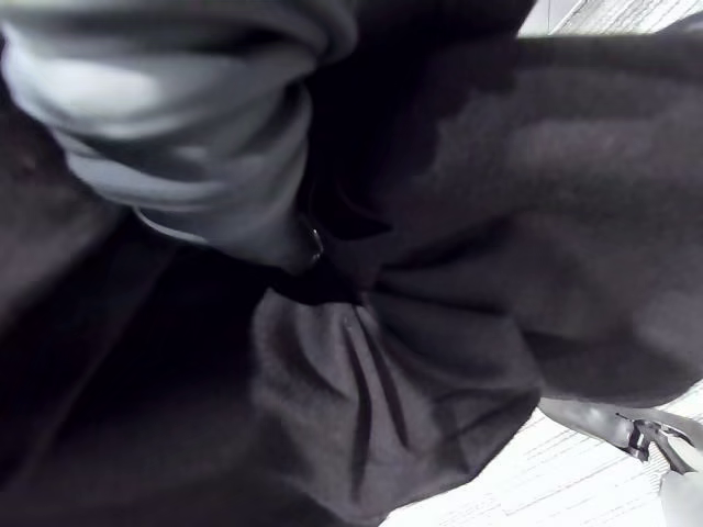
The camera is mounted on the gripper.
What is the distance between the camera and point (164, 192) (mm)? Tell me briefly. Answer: Close to 68 mm.
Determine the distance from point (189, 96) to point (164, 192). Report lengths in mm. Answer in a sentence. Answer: That's roughly 19 mm.
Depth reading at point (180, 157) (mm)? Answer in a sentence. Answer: The depth is 65 mm.
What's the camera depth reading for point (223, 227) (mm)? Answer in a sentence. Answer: It's roughly 77 mm from the lens.
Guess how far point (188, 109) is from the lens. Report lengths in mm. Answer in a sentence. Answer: I'd estimate 61 mm.
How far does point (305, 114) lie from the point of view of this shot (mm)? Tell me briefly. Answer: Roughly 68 mm.
